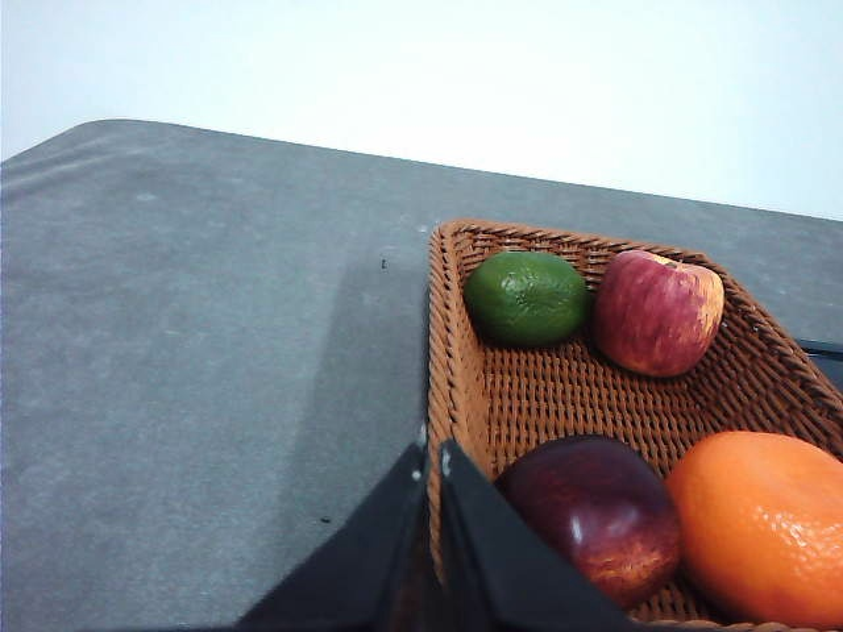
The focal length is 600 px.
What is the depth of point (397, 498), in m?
0.10
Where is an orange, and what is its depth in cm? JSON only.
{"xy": [756, 494], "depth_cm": 21.3}
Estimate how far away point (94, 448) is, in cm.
27.2
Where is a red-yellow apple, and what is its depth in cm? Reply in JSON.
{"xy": [656, 306], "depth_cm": 33.2}
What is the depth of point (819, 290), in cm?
55.8
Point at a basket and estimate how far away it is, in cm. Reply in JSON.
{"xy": [498, 400], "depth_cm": 32.6}
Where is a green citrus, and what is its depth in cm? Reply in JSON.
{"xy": [528, 299], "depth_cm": 35.0}
